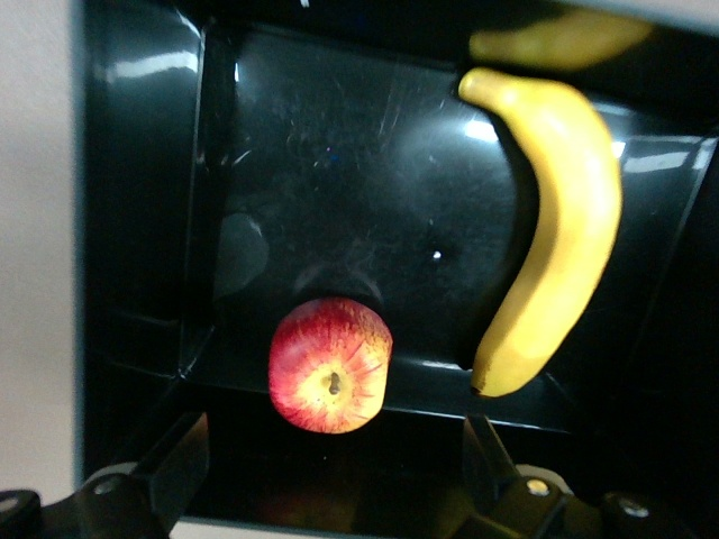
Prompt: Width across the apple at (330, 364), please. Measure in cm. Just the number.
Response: 6.2

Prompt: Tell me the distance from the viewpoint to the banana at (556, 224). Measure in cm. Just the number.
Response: 23.5

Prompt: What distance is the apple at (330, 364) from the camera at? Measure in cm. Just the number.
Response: 21.7

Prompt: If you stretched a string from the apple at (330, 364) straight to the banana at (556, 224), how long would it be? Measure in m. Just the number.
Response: 0.142

